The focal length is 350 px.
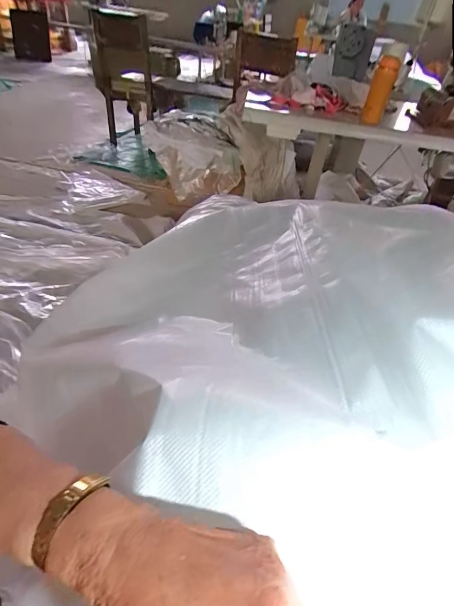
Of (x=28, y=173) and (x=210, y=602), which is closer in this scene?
(x=210, y=602)

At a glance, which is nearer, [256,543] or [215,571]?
[215,571]

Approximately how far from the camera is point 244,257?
55.2 centimetres

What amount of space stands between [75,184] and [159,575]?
2283 mm

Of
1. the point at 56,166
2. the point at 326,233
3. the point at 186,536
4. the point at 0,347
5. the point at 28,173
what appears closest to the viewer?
the point at 186,536

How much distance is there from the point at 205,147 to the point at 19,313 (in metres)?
1.130

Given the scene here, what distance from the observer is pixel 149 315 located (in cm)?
54.2

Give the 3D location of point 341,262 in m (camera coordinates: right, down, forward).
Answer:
(0.134, -0.048, 0.410)

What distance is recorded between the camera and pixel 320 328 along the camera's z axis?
1.153 ft

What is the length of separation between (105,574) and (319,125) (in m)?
1.354

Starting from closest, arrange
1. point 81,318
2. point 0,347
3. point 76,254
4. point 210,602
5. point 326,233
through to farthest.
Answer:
point 210,602 → point 326,233 → point 81,318 → point 0,347 → point 76,254

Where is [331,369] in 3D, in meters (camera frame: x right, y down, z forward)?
(0.092, 0.059, 0.308)

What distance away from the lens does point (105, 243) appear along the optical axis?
62.81 inches

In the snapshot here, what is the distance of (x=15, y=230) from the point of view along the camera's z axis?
5.226ft

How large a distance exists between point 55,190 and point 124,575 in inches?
89.90

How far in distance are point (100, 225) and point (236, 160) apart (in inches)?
29.90

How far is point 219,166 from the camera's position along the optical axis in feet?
5.726

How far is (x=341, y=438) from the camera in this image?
255 mm

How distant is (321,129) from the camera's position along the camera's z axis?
125.0 cm

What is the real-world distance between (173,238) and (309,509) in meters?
0.507

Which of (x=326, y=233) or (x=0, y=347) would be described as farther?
(x=0, y=347)

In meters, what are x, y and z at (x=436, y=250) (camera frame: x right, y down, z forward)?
(0.256, -0.064, 0.430)

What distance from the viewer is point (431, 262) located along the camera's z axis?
0.407 meters
